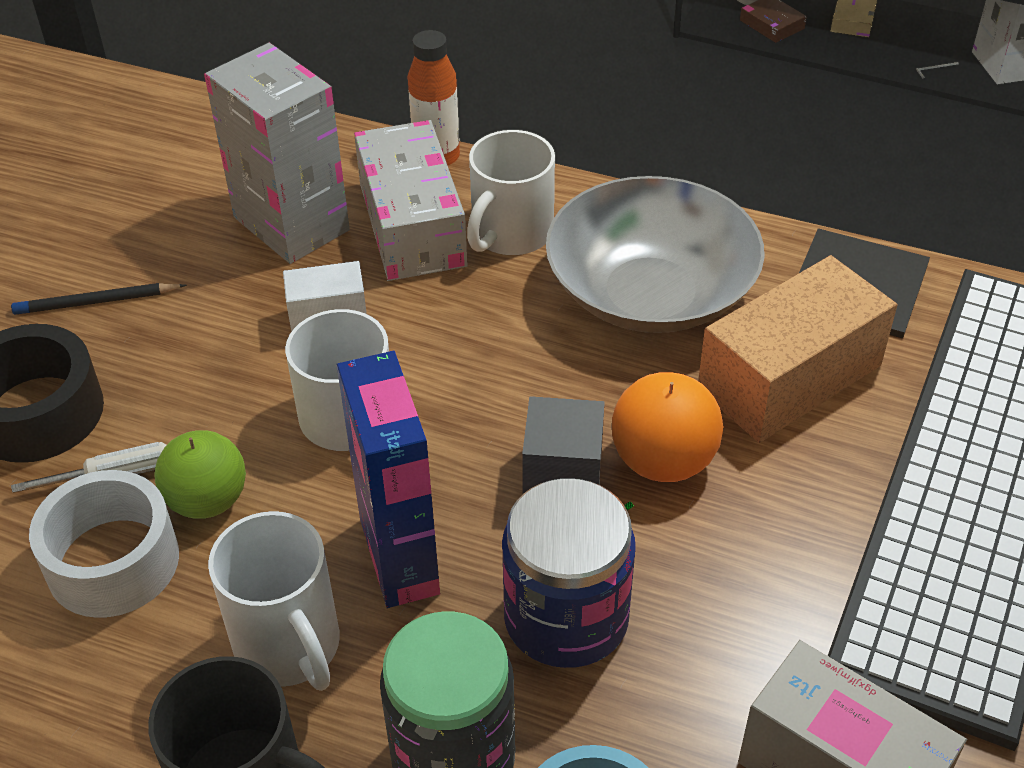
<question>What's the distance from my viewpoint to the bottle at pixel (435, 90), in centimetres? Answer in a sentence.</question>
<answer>Its depth is about 125 cm.</answer>
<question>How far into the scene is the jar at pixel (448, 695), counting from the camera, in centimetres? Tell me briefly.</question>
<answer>About 80 cm from the camera.</answer>
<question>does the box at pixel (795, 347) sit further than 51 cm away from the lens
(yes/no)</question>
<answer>yes</answer>
